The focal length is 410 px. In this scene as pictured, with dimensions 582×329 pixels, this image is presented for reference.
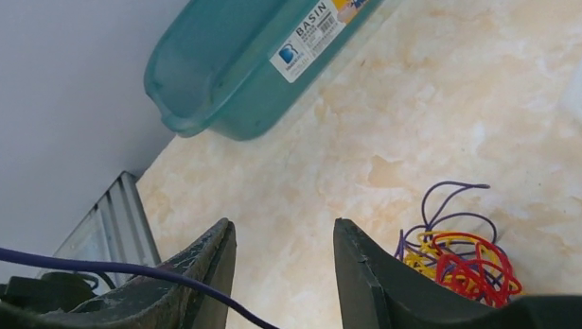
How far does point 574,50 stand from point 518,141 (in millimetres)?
78

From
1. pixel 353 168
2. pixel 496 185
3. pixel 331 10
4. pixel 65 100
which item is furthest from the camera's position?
pixel 65 100

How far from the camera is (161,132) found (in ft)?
2.103

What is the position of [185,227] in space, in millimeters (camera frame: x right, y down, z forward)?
(-122, 73, 479)

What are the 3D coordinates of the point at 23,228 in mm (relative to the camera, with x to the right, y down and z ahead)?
(-405, 97, 619)

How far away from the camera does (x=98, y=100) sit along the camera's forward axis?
0.579 metres

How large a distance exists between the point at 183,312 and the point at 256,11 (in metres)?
0.555

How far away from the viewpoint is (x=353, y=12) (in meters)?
0.421

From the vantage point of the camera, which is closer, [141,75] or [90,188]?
[141,75]

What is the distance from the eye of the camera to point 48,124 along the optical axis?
563mm

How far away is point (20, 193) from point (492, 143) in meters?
0.616

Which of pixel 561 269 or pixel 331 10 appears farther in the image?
pixel 331 10

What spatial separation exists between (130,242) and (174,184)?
9.6 centimetres

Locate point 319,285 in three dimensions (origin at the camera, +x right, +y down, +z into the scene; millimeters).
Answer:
(23, 98, 331)

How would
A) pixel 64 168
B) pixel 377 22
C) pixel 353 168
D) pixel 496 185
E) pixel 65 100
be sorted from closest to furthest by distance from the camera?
pixel 496 185
pixel 353 168
pixel 377 22
pixel 65 100
pixel 64 168

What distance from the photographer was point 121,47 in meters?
0.558

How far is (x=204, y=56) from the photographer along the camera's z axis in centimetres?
58.0

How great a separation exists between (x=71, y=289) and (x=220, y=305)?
28.8 cm

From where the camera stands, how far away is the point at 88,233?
61.8cm

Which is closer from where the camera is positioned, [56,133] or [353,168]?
[353,168]

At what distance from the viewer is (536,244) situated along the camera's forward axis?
0.810 feet

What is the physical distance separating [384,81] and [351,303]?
1.024 ft

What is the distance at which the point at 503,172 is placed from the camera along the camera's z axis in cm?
27.9
